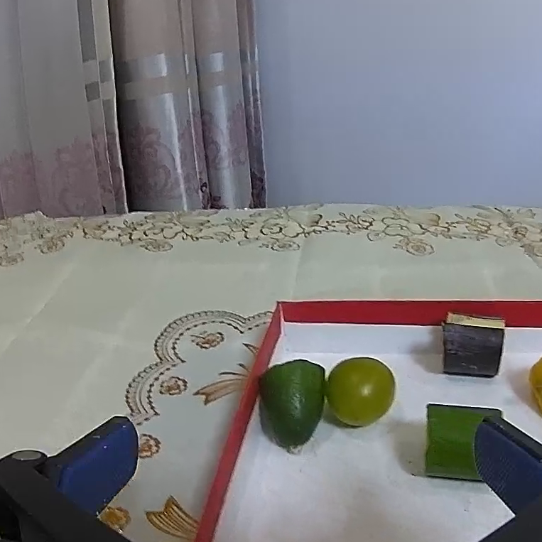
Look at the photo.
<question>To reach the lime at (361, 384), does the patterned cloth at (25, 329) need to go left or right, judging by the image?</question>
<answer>right</answer>
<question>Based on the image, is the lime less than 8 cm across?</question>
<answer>yes</answer>
